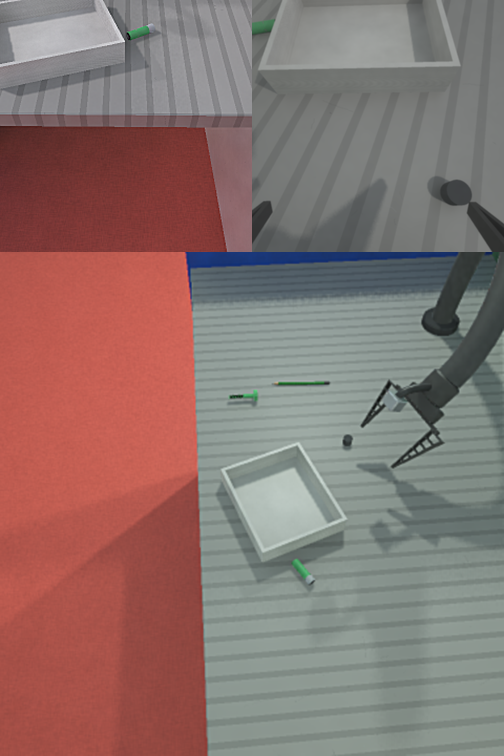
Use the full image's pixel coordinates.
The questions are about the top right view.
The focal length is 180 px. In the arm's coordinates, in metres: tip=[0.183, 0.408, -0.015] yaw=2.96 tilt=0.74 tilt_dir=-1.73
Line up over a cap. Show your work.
Cap: at (455, 192)
Where the gripper would land, going straight down: (370, 207)
Gap right in the image ~ 0.069 m
Gap up in the image ~ 0.012 m
Image right, in the arm's axes = (cos(yaw), sin(yaw)) = (cos(2.96), sin(2.96)) = (-0.984, 0.181)
Image up, in the arm's axes = (-sin(yaw), cos(yaw)) = (-0.181, -0.984)
Move = gap right * image right + gap up * image up = 0.069 * (-0.984, 0.181) + 0.012 * (-0.181, -0.984) = (-0.070, 0.001) m
Goal = tip + move = (0.183, 0.408) + (-0.070, 0.001) = (0.113, 0.409) m
Distance to move = sqrt((-0.070)**2 + 0.001**2) = 0.070 m
Lined up already (within 0.02 m)? 0.070 >= 0.02, so no
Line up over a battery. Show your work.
Battery: at (256, 27)
Where the gripper would land, going straight down: (370, 207)
Gap right in the image ~ -0.156 m
Gap up in the image ~ 0.225 m
Image right, in the arm's axes = (cos(yaw), sin(yaw)) = (cos(2.96), sin(2.96)) = (-0.984, 0.181)
Image up, in the arm's axes = (-sin(yaw), cos(yaw)) = (-0.181, -0.984)
Move = gap right * image right + gap up * image up = -0.156 * (-0.984, 0.181) + 0.225 * (-0.181, -0.984) = (0.113, -0.250) m
Goal = tip + move = (0.183, 0.408) + (0.113, -0.250) = (0.296, 0.158) m
Distance to move = sqrt(0.113**2 + (-0.250)**2) = 0.274 m
Lined up already (within 0.02 m)? 0.274 >= 0.02, so no
